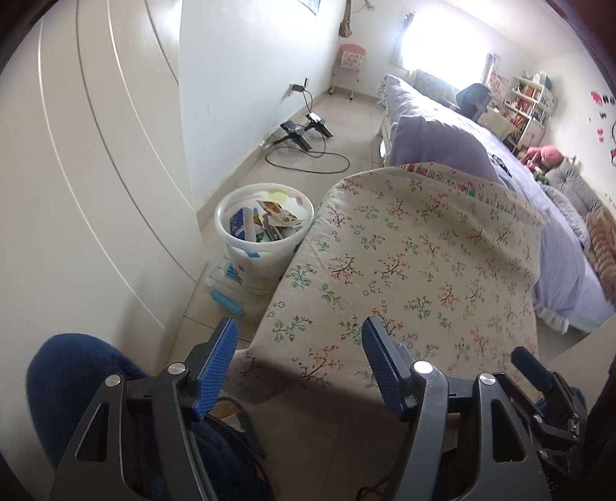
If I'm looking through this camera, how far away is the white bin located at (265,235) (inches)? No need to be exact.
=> It's 18 in away.
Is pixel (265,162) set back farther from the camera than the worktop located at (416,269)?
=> yes
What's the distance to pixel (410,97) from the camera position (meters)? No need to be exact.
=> It's roughly 0.92 m from the lens.
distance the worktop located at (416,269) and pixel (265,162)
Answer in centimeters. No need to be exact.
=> I get 95 cm.
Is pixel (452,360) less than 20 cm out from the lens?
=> no
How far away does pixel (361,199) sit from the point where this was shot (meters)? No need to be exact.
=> That's 0.47 m.
